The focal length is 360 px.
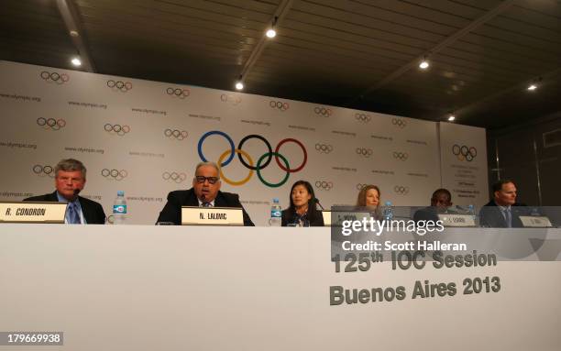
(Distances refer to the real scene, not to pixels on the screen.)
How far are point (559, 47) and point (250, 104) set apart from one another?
11.0 feet

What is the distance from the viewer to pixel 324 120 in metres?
4.57

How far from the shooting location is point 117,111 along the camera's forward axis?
3.70 m

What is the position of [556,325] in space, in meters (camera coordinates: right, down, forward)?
(1.34, 0.73, 1.76)

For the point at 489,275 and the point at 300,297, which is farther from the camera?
the point at 489,275

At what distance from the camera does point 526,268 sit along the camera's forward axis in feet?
5.74

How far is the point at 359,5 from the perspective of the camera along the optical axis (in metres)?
3.16

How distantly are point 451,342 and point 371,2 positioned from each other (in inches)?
107

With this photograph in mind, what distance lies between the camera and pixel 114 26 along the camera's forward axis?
341 cm

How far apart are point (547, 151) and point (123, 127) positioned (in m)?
6.30

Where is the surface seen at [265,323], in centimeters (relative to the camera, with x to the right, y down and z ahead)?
(-5, 53, 131)

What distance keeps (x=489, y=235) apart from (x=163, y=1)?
299 cm

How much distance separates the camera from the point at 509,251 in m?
1.75

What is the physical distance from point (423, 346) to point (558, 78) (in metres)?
4.63

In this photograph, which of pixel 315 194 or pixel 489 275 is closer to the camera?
pixel 489 275

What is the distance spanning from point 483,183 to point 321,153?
8.94ft

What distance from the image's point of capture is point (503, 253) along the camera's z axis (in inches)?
68.2

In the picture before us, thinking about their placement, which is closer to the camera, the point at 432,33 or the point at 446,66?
the point at 432,33

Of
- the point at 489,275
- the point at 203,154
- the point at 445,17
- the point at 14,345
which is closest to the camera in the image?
the point at 14,345

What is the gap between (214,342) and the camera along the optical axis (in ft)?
4.11

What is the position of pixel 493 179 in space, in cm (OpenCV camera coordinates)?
(398, 7, 678)

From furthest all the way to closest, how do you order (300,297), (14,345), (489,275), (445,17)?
1. (445,17)
2. (489,275)
3. (300,297)
4. (14,345)

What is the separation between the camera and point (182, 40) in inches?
145
